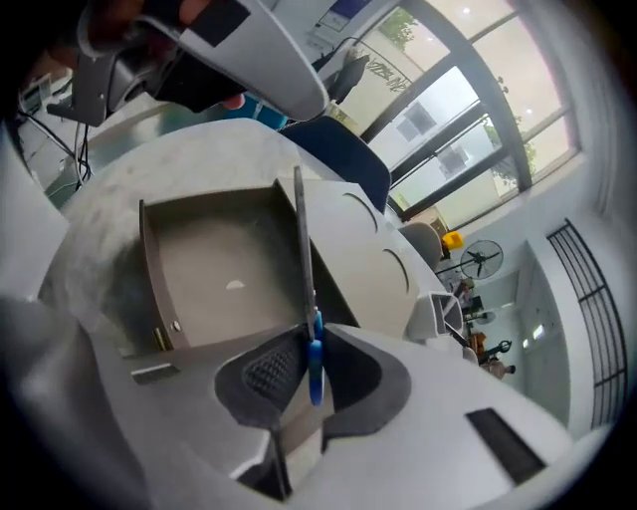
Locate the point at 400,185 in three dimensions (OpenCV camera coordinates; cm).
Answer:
(134.5, -111.2, 218.1)

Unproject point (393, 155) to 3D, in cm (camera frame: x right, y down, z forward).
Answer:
(110.2, -144.0, 186.1)

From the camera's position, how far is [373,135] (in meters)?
1.711

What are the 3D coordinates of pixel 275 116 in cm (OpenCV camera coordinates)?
(-39.0, -121.3, 102.5)

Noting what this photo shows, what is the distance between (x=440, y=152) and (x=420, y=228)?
2.155 m

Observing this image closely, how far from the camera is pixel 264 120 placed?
3.360 ft

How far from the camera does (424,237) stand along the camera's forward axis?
21.92 inches

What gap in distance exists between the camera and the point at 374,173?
381 millimetres

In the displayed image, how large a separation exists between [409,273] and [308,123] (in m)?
0.440

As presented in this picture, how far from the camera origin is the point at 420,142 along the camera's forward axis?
5.212ft

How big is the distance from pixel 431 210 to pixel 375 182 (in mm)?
2446

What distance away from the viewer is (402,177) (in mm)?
2046

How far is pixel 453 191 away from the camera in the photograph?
1848 millimetres

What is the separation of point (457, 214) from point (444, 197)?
537 millimetres

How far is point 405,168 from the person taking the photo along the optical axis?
6.353 feet

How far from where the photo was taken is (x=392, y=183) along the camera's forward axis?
217.1 cm

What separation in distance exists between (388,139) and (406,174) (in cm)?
60.7
